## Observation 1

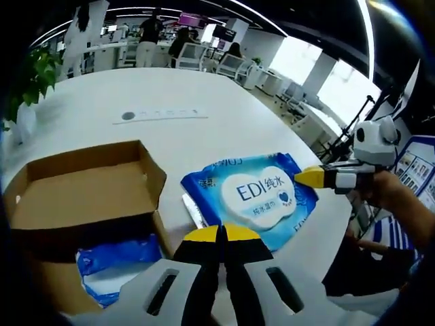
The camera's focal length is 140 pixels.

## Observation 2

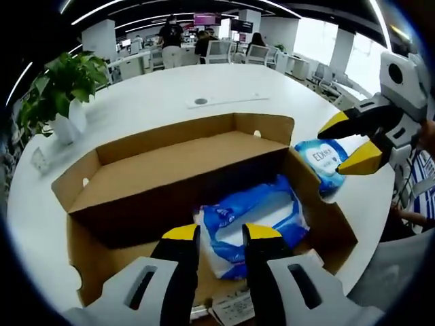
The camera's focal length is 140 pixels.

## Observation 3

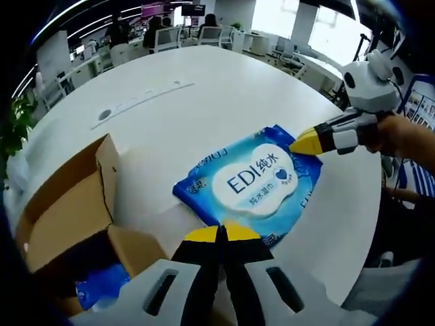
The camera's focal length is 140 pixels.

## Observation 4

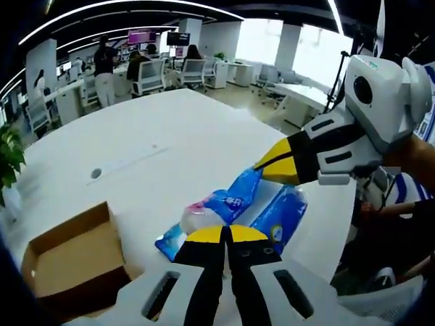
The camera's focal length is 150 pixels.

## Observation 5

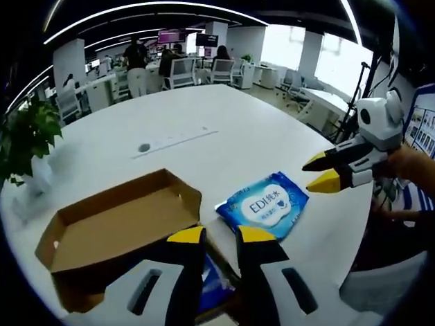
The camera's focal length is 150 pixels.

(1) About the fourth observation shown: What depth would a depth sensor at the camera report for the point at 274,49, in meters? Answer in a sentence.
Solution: That's 3.622 meters.
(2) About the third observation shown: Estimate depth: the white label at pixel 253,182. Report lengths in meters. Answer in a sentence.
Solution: The depth is 0.150 meters.
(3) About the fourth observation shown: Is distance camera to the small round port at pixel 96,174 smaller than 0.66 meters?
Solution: Yes.
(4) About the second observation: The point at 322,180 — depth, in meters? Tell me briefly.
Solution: Estimated at 0.192 meters.
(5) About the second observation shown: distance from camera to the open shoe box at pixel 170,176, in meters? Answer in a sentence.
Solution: Its depth is about 0.135 meters.
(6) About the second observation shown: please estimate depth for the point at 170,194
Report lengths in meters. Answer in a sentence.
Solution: Its depth is about 0.133 meters.
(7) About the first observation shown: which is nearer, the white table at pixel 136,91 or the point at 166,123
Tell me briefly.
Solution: The point at 166,123, by the look of it.
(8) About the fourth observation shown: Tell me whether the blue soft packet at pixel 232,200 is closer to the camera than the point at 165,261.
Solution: Yes.
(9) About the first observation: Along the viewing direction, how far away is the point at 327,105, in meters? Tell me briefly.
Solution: 3.362 meters from the camera.
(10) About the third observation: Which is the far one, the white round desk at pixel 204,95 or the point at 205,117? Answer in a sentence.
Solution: The white round desk at pixel 204,95 is deeper.
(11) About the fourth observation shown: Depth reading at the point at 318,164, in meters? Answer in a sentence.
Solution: That's 0.114 meters.
